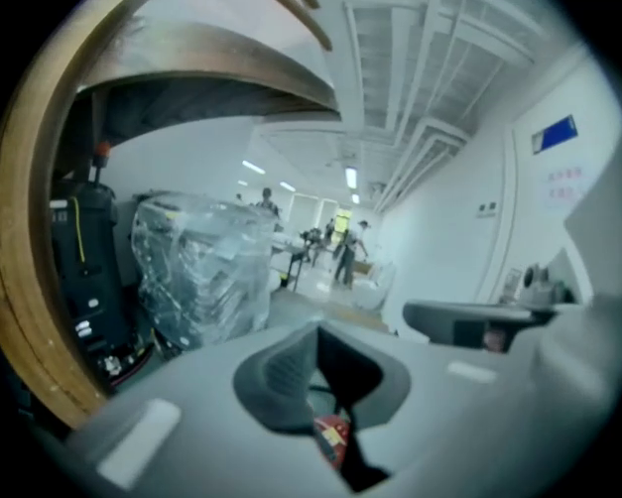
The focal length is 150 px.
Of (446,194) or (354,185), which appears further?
(354,185)

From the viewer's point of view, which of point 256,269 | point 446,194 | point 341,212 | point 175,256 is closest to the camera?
point 175,256

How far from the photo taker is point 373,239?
419.8cm

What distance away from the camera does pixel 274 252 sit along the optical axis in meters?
2.30

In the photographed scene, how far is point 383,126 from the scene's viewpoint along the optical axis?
137.6 cm

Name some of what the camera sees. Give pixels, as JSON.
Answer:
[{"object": "vacuum cleaner", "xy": [332, 435]}]

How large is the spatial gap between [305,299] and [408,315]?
6.638 feet

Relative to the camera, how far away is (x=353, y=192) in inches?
148.54

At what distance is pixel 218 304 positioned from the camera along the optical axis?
21.88 inches

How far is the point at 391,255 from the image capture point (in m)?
3.04

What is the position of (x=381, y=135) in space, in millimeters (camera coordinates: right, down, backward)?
(895, -1457, -1524)

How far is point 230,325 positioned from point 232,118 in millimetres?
2248

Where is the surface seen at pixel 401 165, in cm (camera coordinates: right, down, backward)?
(132.6, -124.1, -182.4)

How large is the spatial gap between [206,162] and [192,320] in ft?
5.66

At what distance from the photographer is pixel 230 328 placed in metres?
0.65

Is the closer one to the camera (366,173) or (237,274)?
(237,274)

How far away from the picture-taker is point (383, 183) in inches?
136.30

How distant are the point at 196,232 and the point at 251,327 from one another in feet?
2.23
